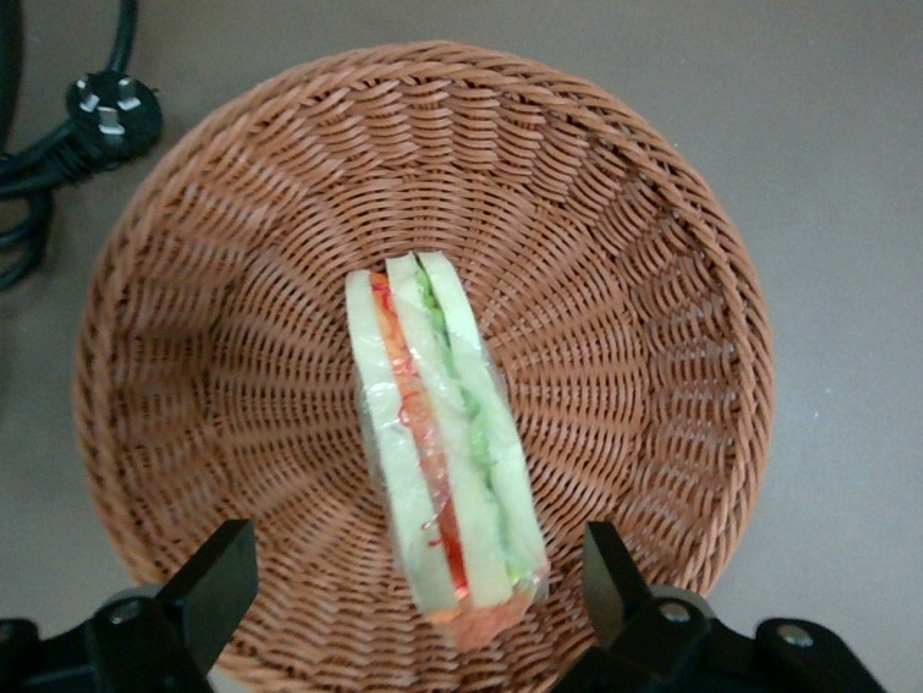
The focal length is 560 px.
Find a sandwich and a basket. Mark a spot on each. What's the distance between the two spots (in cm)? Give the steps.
Sandwich: pixel (440, 446), depth ≈ 19.0 cm
Basket: pixel (651, 290), depth ≈ 26.1 cm
Gap in the image plane ≈ 11.3 cm
Depth gap = 26.1 − 19.0 = 7.1 cm
Distance = √(gap in the image plane² + depth gap²) = √(11.3² + 7.1²) = 13.3 cm
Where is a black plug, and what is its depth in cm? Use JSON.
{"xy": [113, 110], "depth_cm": 24.6}
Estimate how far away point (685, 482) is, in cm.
25.5
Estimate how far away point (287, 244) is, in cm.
26.6
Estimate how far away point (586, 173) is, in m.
0.245
